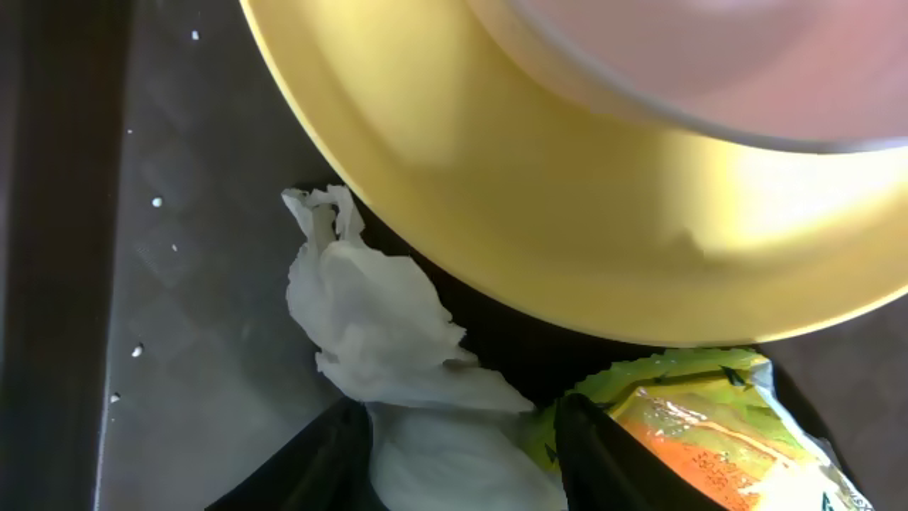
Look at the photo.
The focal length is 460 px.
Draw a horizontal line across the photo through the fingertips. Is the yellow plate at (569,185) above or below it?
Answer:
above
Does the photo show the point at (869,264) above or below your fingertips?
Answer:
above
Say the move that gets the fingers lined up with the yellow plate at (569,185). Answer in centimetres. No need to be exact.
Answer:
right by 3 centimetres, then up by 4 centimetres
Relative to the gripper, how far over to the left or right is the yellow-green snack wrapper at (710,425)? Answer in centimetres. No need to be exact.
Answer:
right by 5 centimetres
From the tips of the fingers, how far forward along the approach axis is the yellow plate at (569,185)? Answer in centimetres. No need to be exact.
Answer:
approximately 3 centimetres
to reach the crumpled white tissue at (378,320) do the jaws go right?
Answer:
no
